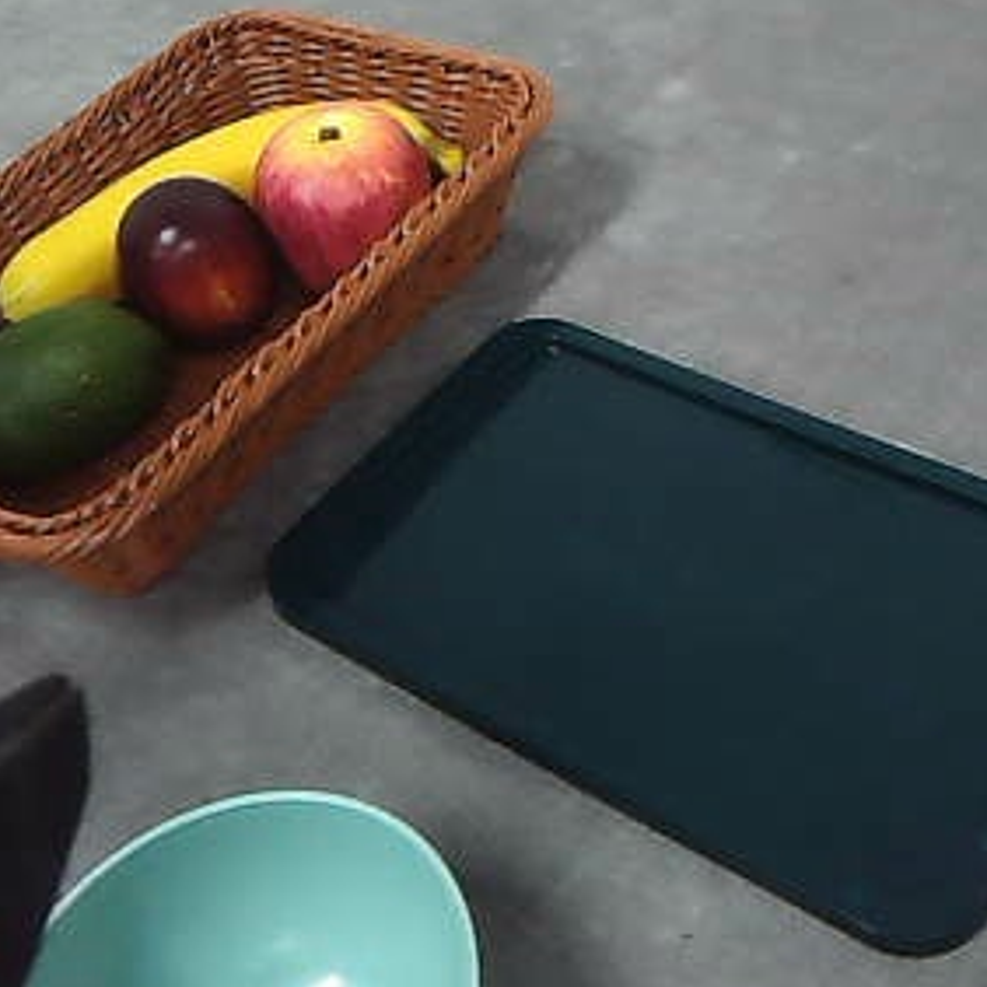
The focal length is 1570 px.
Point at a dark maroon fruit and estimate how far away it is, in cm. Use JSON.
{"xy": [194, 250], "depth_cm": 59.4}
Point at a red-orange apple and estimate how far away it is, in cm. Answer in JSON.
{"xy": [334, 183], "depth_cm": 59.8}
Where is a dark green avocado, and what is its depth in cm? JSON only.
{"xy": [57, 393], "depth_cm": 56.6}
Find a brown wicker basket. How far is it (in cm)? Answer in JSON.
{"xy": [243, 456], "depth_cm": 56.1}
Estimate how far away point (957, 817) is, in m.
0.446
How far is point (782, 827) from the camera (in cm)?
44.9
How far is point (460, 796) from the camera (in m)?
0.474
